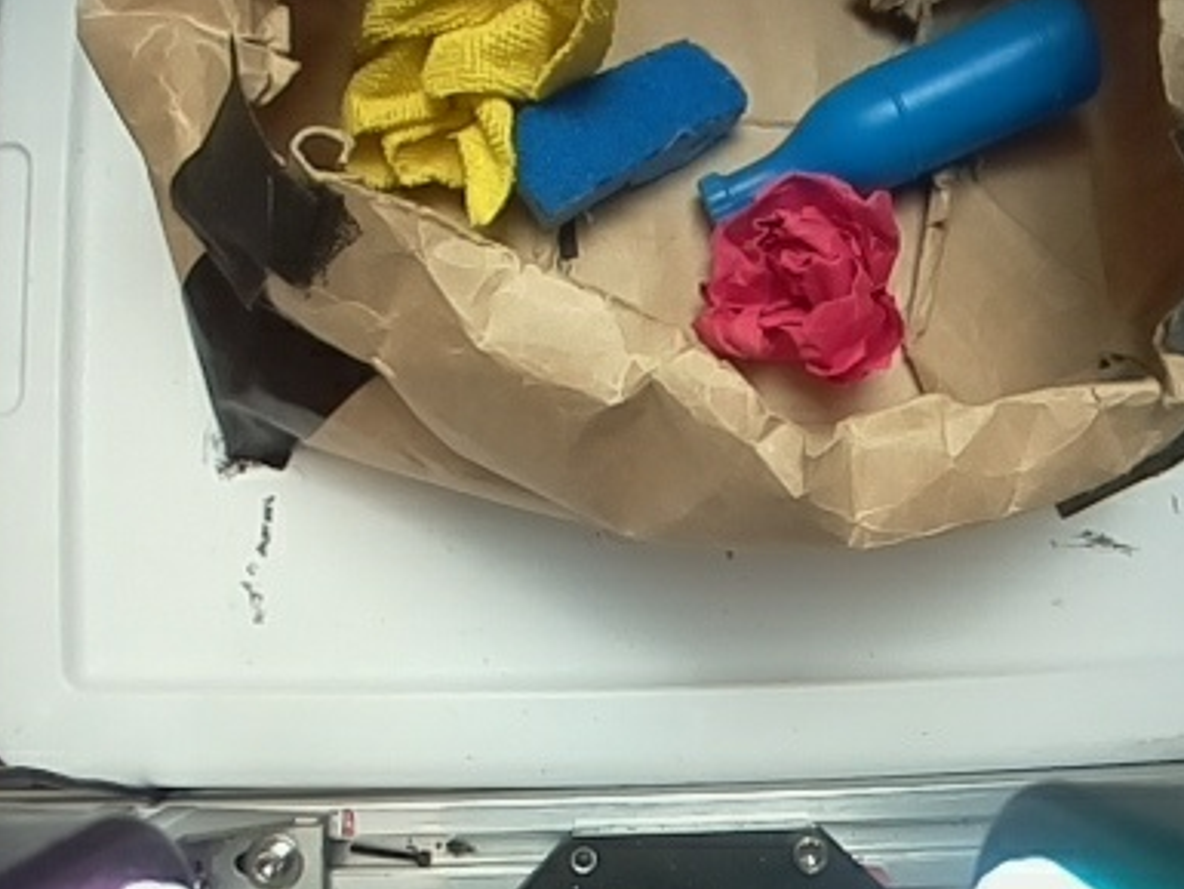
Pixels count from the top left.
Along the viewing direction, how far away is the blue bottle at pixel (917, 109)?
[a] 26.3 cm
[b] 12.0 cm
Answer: a
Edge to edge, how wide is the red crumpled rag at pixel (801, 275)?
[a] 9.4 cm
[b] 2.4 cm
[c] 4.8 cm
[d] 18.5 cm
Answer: c
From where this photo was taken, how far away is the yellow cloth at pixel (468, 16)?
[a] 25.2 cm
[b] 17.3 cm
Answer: a
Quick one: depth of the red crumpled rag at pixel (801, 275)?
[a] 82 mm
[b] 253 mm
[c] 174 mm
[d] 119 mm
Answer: b
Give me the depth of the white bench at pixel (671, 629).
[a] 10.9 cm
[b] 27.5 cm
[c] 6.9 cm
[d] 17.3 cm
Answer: b
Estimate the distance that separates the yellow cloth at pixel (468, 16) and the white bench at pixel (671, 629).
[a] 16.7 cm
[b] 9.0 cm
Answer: a
